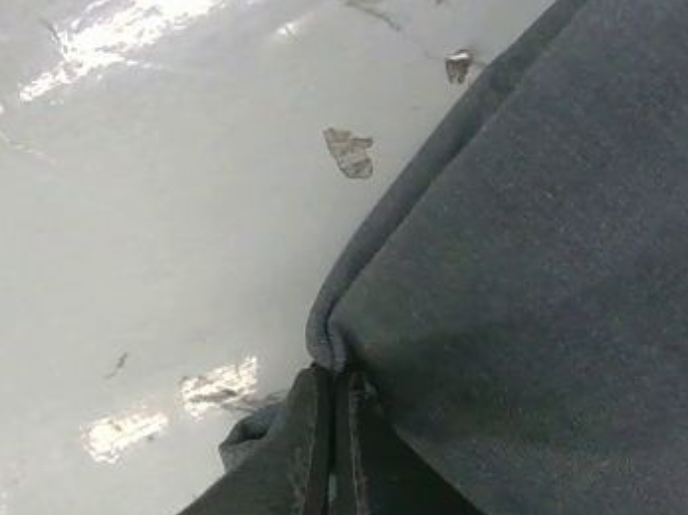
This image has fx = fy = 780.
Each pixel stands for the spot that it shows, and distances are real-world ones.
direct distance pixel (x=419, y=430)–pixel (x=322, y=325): 0.03 metres.
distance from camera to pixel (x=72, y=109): 0.14 metres.
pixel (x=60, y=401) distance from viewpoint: 0.16 metres.
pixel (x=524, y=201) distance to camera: 0.14 metres.
